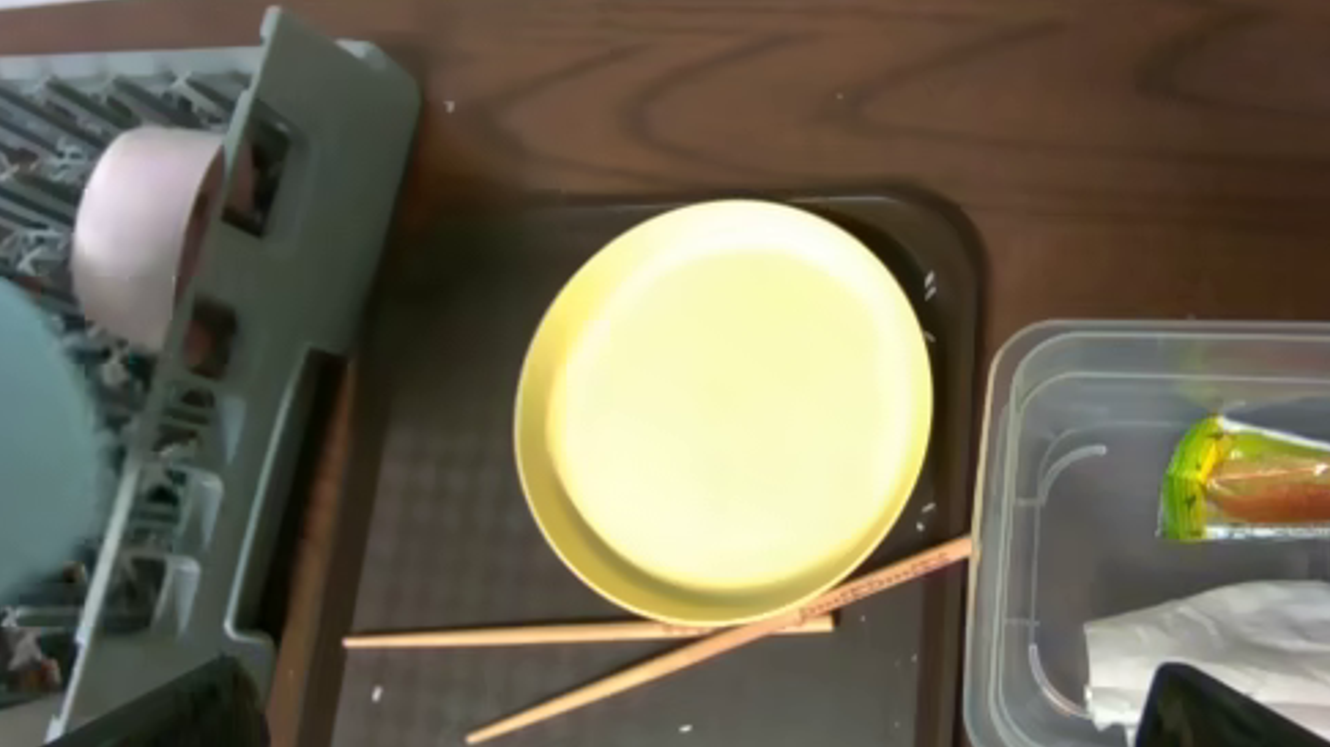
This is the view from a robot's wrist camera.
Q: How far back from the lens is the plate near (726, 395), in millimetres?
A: 395mm
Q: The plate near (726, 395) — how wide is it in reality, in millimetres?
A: 186mm
